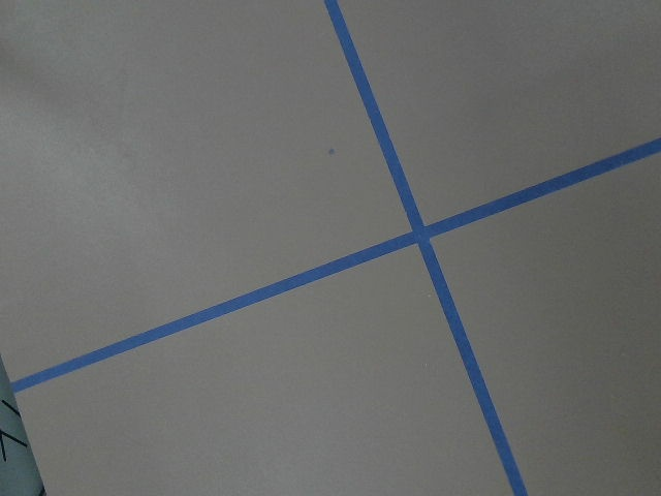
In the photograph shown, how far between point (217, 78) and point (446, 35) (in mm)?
195

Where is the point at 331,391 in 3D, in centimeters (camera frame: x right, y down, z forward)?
(0.0, 11.8, 40.0)

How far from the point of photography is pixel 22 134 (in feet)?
1.47

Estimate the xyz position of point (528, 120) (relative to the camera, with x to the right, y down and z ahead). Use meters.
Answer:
(0.155, -0.102, 0.375)

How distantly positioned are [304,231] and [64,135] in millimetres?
242

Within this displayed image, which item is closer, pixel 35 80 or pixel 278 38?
pixel 278 38

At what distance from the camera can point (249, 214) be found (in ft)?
1.35

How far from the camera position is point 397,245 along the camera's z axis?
1.284 ft

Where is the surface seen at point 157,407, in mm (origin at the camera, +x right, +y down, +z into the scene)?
(-153, 139, 424)

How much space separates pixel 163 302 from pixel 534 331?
311 mm

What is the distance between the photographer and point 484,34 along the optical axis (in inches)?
15.00

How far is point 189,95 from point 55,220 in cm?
17.0

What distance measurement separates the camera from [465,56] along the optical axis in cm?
38.3

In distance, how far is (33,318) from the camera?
1.455ft

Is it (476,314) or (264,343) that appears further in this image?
(264,343)

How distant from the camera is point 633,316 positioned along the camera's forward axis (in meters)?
0.36

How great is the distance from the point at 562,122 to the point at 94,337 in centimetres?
43.6

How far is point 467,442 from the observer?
38.2 centimetres

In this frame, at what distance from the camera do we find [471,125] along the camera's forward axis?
382 mm

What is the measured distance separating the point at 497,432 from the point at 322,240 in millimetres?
207
